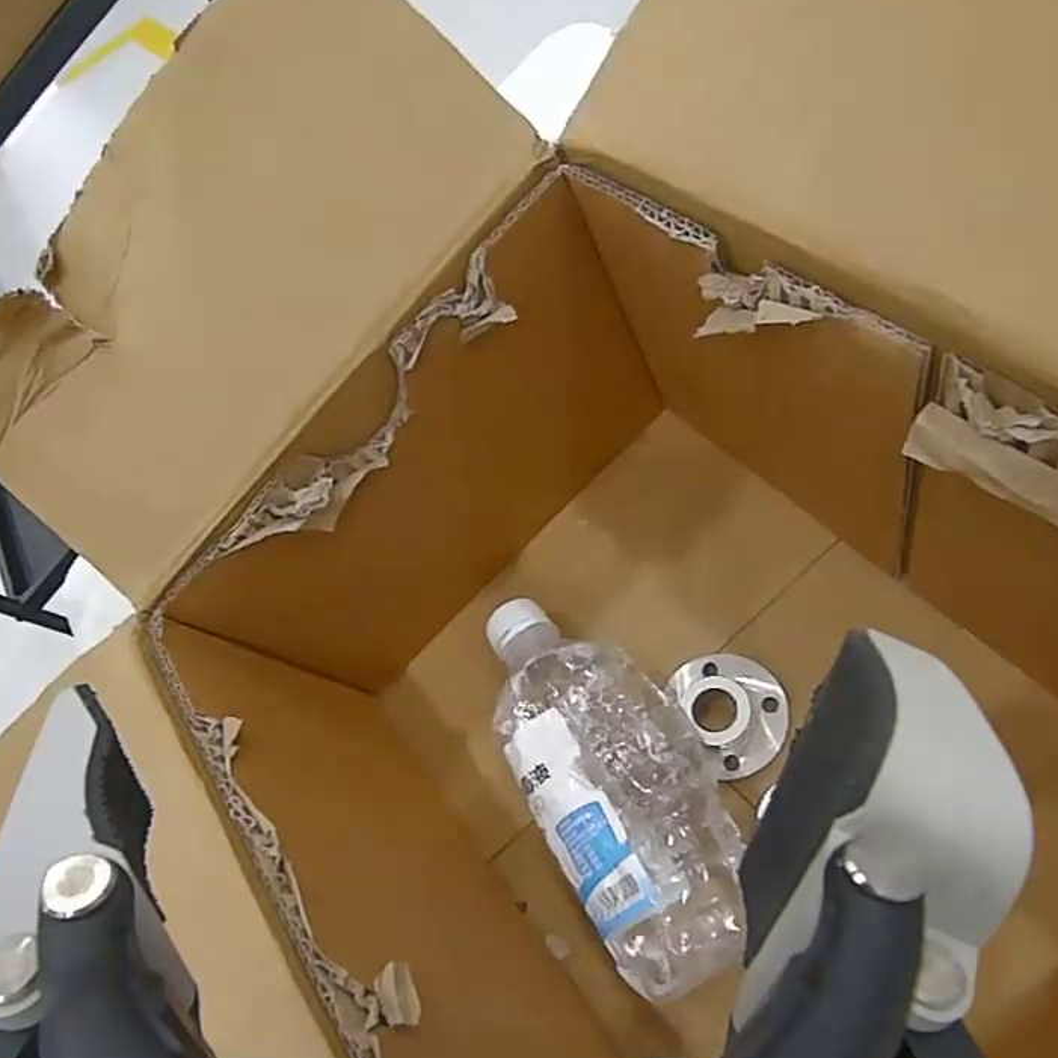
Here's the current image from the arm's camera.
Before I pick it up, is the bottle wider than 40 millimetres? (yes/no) Yes
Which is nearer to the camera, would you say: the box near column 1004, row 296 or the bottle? box
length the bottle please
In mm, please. 174
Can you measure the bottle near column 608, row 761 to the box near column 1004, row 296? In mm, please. 206
